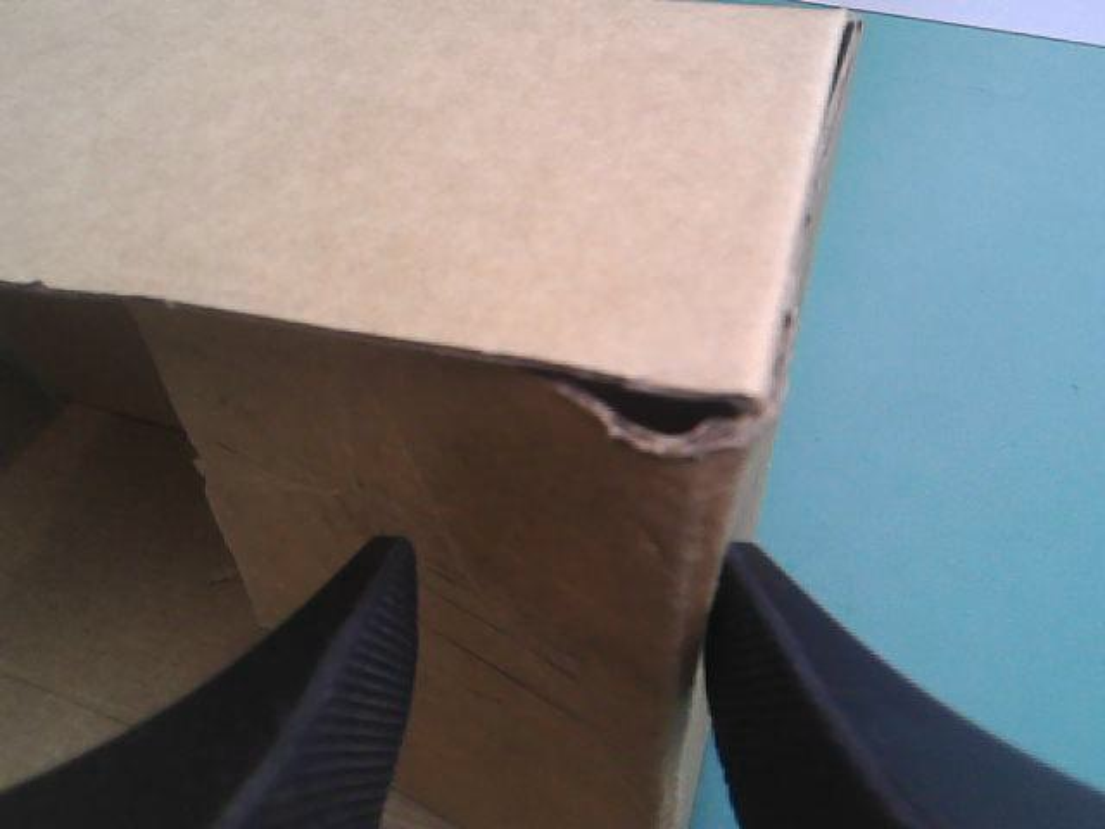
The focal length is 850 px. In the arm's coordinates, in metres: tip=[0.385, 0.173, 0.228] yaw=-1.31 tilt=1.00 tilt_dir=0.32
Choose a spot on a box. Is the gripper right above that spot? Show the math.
Box: pixel (451, 268)
Spot straight below the gripper: (560, 598)
Gap right in the image ~ -0.011 m
Gap up in the image ~ 0.026 m
Image right, in the arm's axes = (cos(yaw), sin(yaw)) = (cos(-1.31), sin(-1.31)) = (0.258, -0.966)
Image up, in the arm's axes = (-sin(yaw), cos(yaw)) = (0.966, 0.258)
Move = gap right * image right + gap up * image up = -0.011 * (0.258, -0.966) + 0.026 * (0.966, 0.258) = (0.022, 0.017) m
New position = tip + move = (0.385, 0.173) + (0.022, 0.017) = (0.407, 0.190) m
Length of the move = sqrt(0.022**2 + 0.017**2) = 0.028 m
Lined up (within 0.02 m)? 0.028 >= 0.02, so no
